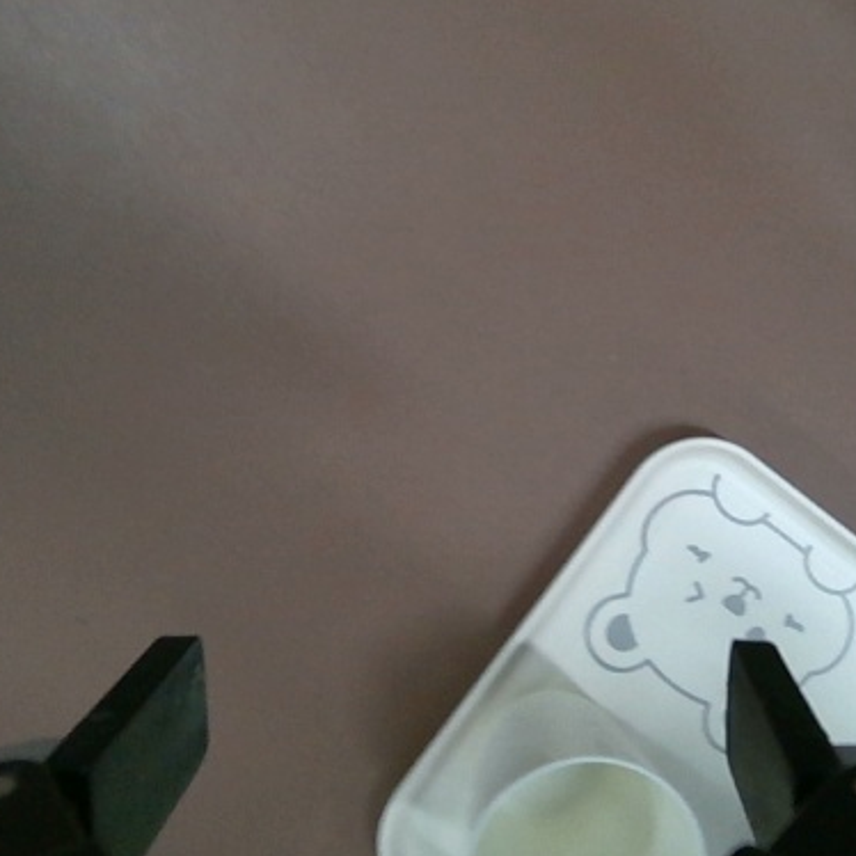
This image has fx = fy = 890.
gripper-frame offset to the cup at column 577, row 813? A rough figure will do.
3cm right, then 14cm down, then 17cm forward.
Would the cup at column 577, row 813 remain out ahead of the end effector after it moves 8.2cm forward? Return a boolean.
true
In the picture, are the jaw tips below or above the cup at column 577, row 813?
Above.
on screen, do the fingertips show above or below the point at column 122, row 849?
Above.
